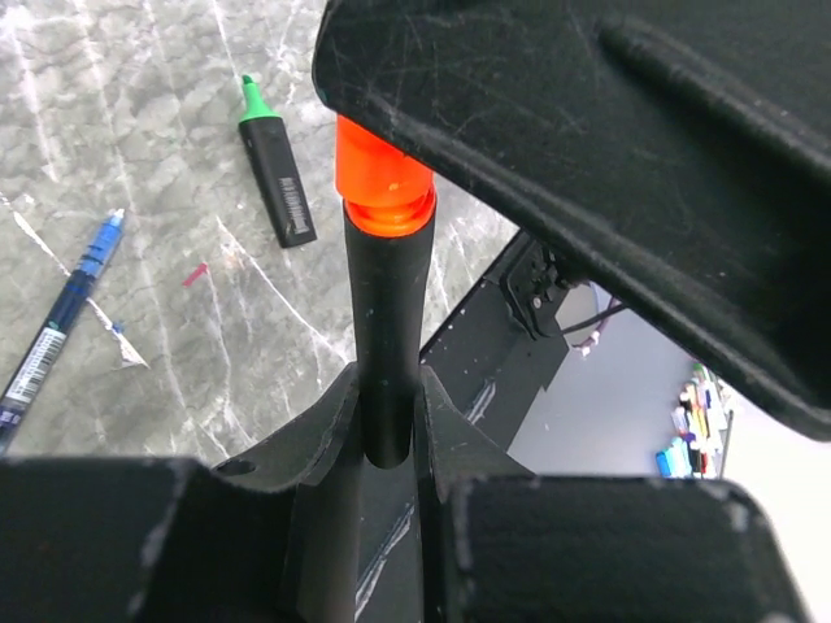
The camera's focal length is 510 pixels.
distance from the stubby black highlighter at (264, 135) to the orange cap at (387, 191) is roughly 235 millimeters
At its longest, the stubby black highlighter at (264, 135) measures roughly 99 millimeters.
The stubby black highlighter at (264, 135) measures 23 millimeters across.
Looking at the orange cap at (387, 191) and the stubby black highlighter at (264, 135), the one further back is the stubby black highlighter.
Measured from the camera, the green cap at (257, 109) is 285 millimeters away.
